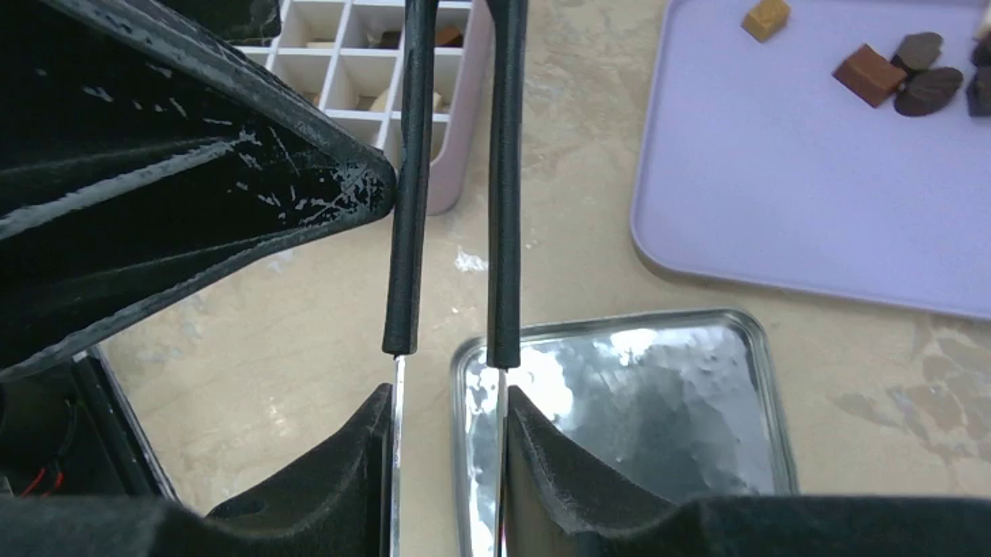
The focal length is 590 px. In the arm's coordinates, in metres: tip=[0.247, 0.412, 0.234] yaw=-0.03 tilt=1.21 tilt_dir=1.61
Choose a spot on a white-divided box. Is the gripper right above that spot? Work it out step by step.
White-divided box: pixel (335, 55)
Spot straight below the gripper: (515, 468)
Gap right in the image ≈ -0.108 m
Gap up in the image ≈ 0.266 m
Image right, in the arm's axes = (cos(yaw), sin(yaw)) = (cos(-0.03), sin(-0.03)) = (1.000, -0.030)
Image up, in the arm's axes = (-sin(yaw), cos(yaw)) = (0.030, 1.000)
Move = gap right · image right + gap up · image up = -0.108 · (1.000, -0.030) + 0.266 · (0.030, 1.000) = (-0.100, 0.269) m
New position = tip + move = (0.247, 0.412) + (-0.100, 0.269) = (0.147, 0.681) m
Length of the move = √((-0.100)² + 0.269²) = 0.287 m
Lined up (within 0.02 m)? 0.287 ≥ 0.02, so no
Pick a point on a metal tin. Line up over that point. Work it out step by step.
Metal tin: pixel (650, 383)
Spot straight below the gripper: (515, 468)
Gap right in the image ≈ 0.082 m
Gap up in the image ≈ 0.048 m
Image right, in the arm's axes = (cos(yaw), sin(yaw)) = (cos(-0.03), sin(-0.03)) = (1.000, -0.030)
Image up, in the arm's axes = (-sin(yaw), cos(yaw)) = (0.030, 1.000)
Move = gap right · image right + gap up · image up = 0.082 · (1.000, -0.030) + 0.048 · (0.030, 1.000) = (0.083, 0.046) m
New position = tip + move = (0.247, 0.412) + (0.083, 0.046) = (0.330, 0.458) m
Length of the move = √(0.083² + 0.046²) = 0.095 m
Lined up before moving (within 0.02 m)? 0.095 ≥ 0.02, so no
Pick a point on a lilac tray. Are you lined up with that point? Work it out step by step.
Lilac tray: pixel (810, 193)
Spot straight below the gripper: (515, 468)
Gap right in the image ≈ 0.190 m
Gap up in the image ≈ 0.166 m
Image right, in the arm's axes = (cos(yaw), sin(yaw)) = (cos(-0.03), sin(-0.03)) = (1.000, -0.030)
Image up, in the arm's axes = (-sin(yaw), cos(yaw)) = (0.030, 1.000)
Move = gap right · image right + gap up · image up = 0.190 · (1.000, -0.030) + 0.166 · (0.030, 1.000) = (0.195, 0.160) m
New position = tip + move = (0.247, 0.412) + (0.195, 0.160) = (0.442, 0.572) m
Length of the move = √(0.195² + 0.160²) = 0.252 m
Lined up (within 0.02 m)? 0.252 ≥ 0.02, so no
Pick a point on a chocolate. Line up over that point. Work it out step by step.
Chocolate: pixel (926, 95)
Spot straight below the gripper: (515, 468)
Gap right in the image ≈ 0.260 m
Gap up in the image ≈ 0.219 m
Image right, in the arm's axes = (cos(yaw), sin(yaw)) = (cos(-0.03), sin(-0.03)) = (1.000, -0.030)
Image up, in the arm's axes = (-sin(yaw), cos(yaw)) = (0.030, 1.000)
Move = gap right · image right + gap up · image up = 0.260 · (1.000, -0.030) + 0.219 · (0.030, 1.000) = (0.267, 0.211) m
New position = tip + move = (0.247, 0.412) + (0.267, 0.211) = (0.514, 0.623) m
Length of the move = √(0.267² + 0.211²) = 0.340 m
Lined up before moving (within 0.02 m)? 0.340 ≥ 0.02, so no
